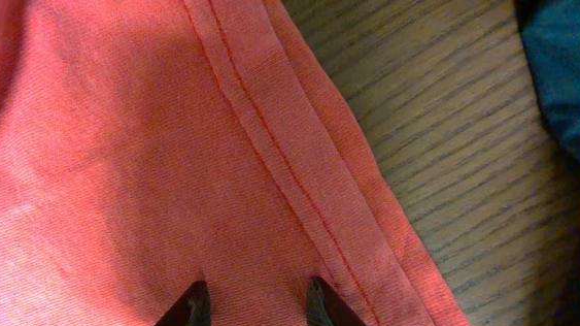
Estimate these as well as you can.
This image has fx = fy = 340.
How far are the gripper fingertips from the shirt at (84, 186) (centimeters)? 5.9
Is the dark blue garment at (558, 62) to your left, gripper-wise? no
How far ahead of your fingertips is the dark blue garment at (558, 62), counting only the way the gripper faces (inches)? 0.7
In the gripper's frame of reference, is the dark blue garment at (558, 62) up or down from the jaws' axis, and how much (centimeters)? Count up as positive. 6.4
